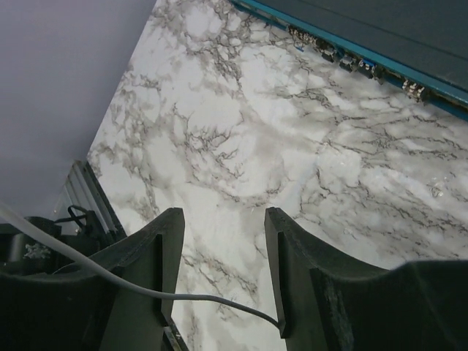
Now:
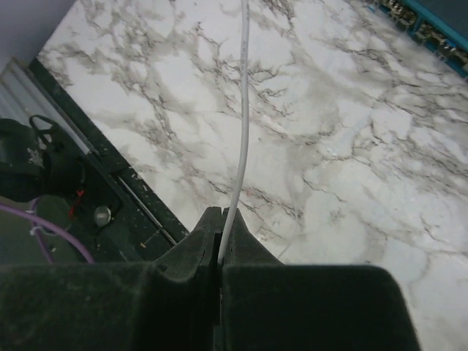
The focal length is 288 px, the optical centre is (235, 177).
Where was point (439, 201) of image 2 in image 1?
hidden
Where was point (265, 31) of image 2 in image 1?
[220, 97]
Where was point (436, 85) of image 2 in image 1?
[383, 111]
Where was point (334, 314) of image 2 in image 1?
on the gripper
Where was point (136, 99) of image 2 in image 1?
[135, 180]
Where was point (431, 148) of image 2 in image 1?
[389, 193]
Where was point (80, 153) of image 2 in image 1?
[102, 233]
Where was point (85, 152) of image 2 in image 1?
[106, 232]
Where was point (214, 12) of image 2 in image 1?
[185, 91]
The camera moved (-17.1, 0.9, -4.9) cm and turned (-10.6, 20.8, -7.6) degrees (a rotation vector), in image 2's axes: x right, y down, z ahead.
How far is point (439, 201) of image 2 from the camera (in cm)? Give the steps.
In image 1: hidden, so can't triangulate
Depth: about 28.7 cm
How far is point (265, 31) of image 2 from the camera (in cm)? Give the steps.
In image 1: (220, 97)
Lens distortion: small
Corrected for the turn = (220, 97) rotated by (10.6, -20.8, 7.6) degrees = (120, 16)
Disparity in x = 120 - 265 = -145 px
Pixels from centre = 120 - 235 = -115 px
Depth = (focal length * move right - pixels from centre * move ahead) / disparity = (288 * (-17.1) - (-115) * (-4.9)) / (-145) = (-4924.8 - 563.5) / (-145) = -5488.3 / (-145) = 37.9 cm
